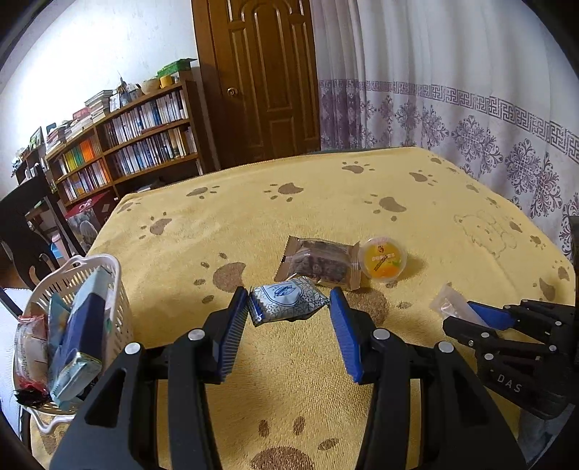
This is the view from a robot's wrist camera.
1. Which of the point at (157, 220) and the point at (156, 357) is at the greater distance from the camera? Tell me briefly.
The point at (157, 220), by depth.
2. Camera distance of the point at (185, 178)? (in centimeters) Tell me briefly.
Roughly 157.8 cm.
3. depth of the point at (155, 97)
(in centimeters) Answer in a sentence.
I'd say 108.4 cm.
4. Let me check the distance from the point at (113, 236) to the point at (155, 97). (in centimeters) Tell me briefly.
Around 136.0 cm.
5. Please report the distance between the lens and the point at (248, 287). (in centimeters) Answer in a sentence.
It's 21.7 cm away.
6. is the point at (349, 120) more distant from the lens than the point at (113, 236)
Yep.
